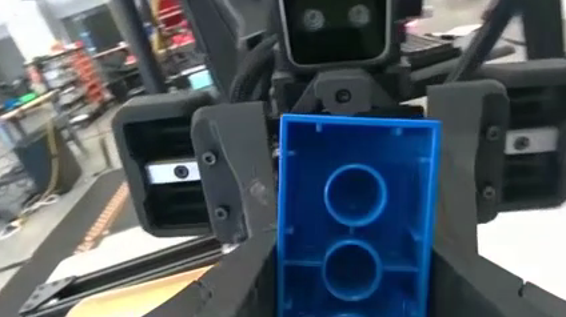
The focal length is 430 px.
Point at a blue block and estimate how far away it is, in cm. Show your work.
Position in the image: (359, 163)
Endpoints: (277, 259), (428, 264)
Span in the image = sqrt((428 - 277)^2 + (264 - 259)^2) = 151 px
Real span: about 3.1 cm
Depth = focal length * real span / span in the image = 430 * 3.1 / 151 = 8.8 cm
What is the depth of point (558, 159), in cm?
16.6
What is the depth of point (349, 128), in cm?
8.7
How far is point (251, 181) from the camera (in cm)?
15.2
